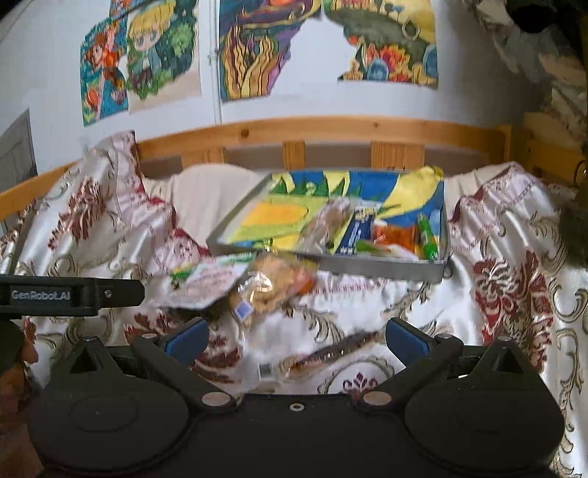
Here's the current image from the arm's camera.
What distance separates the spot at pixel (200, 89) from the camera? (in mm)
Approx. 568 mm
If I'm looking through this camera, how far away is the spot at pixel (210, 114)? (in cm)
Approx. 59.8 cm
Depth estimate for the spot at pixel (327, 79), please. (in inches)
Approx. 20.6 in
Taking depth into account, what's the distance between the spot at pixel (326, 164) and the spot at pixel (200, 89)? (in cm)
Approx. 37.4 cm
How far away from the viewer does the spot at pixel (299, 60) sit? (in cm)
Approx. 50.9 cm
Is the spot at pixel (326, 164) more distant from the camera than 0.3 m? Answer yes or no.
Yes
